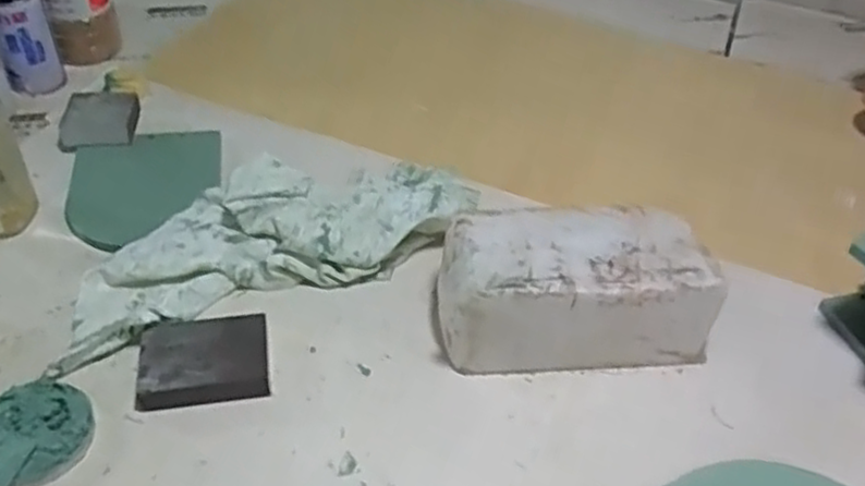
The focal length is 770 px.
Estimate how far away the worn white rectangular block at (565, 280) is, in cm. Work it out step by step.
Edge pixels: (437, 294), (727, 282)
Real size ~ 24.7 cm
Size in the image = sqrt((727 - 437)**2 + (294 - 282)**2) = 290 px
Distance from the camera = focal length * real size / size in the image = 770 * 24.7 / 290 = 65.6 cm
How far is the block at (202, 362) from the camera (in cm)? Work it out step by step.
Edge pixels: (137, 370), (268, 356)
Real size ~ 10.5 cm
Size in the image = sqrt((268 - 137)**2 + (370 - 356)**2) = 132 px
Distance from the camera = focal length * real size / size in the image = 770 * 10.5 / 132 = 61.2 cm
